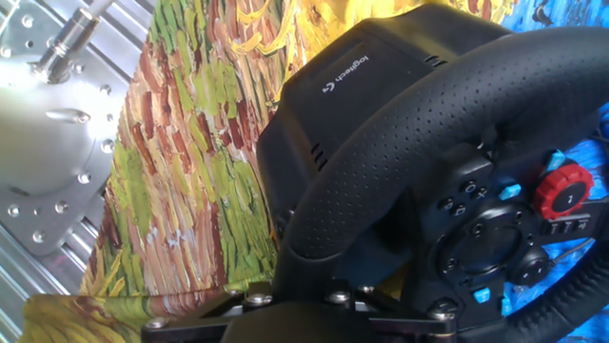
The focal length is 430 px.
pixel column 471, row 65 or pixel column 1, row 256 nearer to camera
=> pixel column 471, row 65
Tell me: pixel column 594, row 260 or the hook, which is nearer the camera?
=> Not in frame.
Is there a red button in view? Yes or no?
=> Yes.
